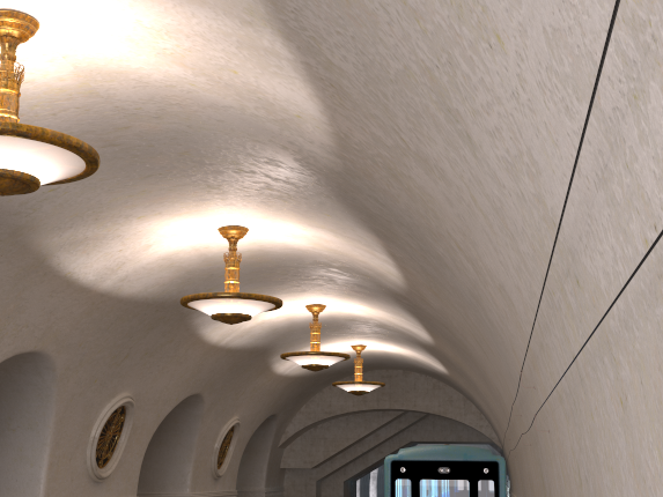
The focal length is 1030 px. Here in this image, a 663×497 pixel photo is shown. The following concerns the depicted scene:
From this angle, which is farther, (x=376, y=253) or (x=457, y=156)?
(x=376, y=253)

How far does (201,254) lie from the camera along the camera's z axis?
36.3 ft

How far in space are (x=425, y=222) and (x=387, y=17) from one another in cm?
298

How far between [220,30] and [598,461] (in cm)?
293

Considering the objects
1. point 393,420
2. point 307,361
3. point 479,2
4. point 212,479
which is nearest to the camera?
point 479,2

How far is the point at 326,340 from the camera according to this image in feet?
60.4

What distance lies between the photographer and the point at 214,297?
376 inches

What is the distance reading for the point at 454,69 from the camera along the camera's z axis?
283 centimetres

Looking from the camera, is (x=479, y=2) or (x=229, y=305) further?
(x=229, y=305)

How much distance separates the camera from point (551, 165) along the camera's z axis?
2.23 metres

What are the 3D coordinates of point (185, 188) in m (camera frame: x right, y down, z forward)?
(-1.24, -0.50, 8.74)

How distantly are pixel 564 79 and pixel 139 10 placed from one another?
3782 millimetres

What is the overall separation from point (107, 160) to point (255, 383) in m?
11.6

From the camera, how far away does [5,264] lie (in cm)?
889

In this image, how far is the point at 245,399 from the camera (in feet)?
63.2

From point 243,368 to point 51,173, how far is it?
12386 mm

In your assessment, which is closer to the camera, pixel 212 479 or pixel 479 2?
pixel 479 2

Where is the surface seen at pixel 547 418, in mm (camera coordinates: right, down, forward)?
(1066, 843, 5059)

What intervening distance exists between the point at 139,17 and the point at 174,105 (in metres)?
1.42

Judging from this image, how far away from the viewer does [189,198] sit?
9.03 metres

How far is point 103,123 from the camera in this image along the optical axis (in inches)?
279

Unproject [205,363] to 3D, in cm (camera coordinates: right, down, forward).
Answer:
(-194, 177, 1563)

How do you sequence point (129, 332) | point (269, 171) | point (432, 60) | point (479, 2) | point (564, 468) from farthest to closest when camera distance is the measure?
point (129, 332) > point (269, 171) > point (564, 468) > point (432, 60) > point (479, 2)
